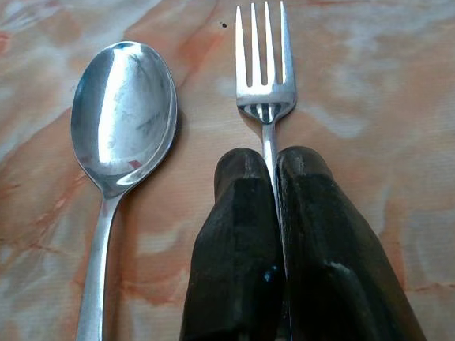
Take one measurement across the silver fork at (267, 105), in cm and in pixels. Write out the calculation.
Actual span: about 2.1 cm
Opposite edges: (238, 106), (294, 105)
Span in the image = sqrt((294 - 238)^2 + (106 - 105)^2) = 56 px
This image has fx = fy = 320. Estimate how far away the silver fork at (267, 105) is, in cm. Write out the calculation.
Distance = focal length * actual span / span in the image = 320 * 2.1 / 56 = 12.0 cm
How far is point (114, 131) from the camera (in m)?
0.117
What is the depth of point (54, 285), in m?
0.095
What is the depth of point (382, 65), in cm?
11.9
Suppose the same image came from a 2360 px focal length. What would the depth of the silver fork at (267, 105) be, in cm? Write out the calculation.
Distance = focal length * actual span / span in the image = 2360 * 2.1 / 56 = 88.5 cm
